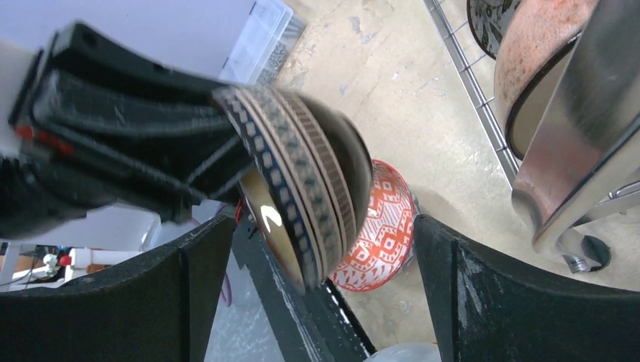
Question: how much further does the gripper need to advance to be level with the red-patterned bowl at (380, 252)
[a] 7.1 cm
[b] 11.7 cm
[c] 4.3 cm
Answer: [a]

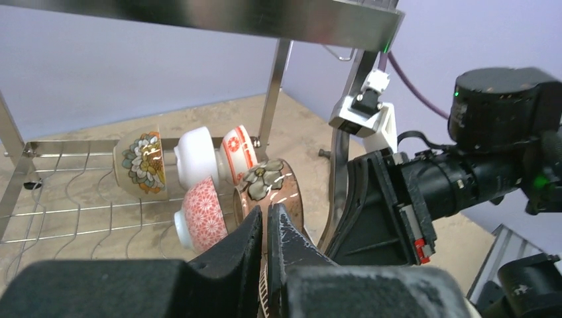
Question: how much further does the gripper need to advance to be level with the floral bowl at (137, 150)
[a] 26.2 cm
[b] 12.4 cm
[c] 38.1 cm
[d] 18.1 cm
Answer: [d]

